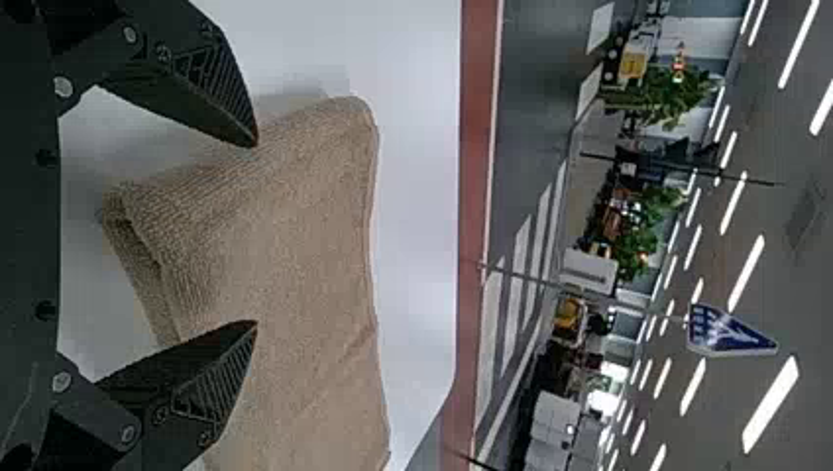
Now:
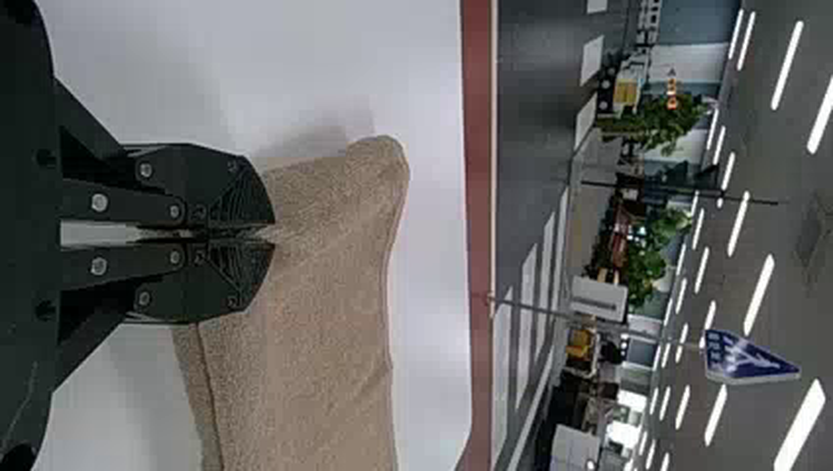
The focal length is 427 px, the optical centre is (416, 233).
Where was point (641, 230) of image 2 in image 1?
[636, 206]
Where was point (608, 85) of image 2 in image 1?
[614, 55]
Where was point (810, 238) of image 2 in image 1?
[802, 220]
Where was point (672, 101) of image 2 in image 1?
[679, 75]
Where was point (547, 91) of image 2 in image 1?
[551, 58]
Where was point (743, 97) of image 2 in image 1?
[750, 75]
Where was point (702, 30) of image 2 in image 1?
[715, 2]
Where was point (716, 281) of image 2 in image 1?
[706, 258]
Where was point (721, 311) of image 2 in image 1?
[708, 287]
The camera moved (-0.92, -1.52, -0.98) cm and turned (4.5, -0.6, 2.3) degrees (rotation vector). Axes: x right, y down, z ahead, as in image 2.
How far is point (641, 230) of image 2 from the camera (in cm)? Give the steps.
Match in image 1: (636, 206)
Lens distortion: small
Without the rotation = (636, 206) rotated by (-4.5, 0.6, -2.3) degrees = (640, 231)
Parallax in x = 640 - 641 = -1 px, too small to triangulate
Estimated depth ≈ 1250.2 cm
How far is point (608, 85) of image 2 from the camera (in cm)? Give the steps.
Match in image 1: (614, 55)
Lens distortion: small
Without the rotation = (614, 55) rotated by (-4.5, 0.6, -2.3) degrees = (607, 85)
Parallax in x = 607 - 608 = -1 px, too small to triangulate
Estimated depth ≈ 798.9 cm
